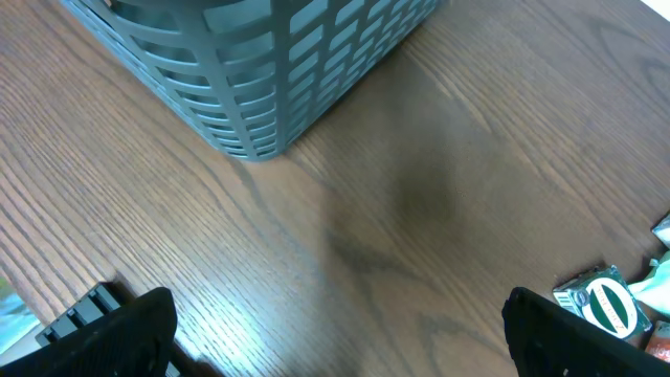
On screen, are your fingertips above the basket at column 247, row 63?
no
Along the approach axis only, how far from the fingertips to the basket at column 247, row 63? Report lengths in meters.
0.108
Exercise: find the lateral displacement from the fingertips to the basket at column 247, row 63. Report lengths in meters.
0.044 to the left
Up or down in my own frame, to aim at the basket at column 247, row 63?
up
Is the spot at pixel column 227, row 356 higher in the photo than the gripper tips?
no
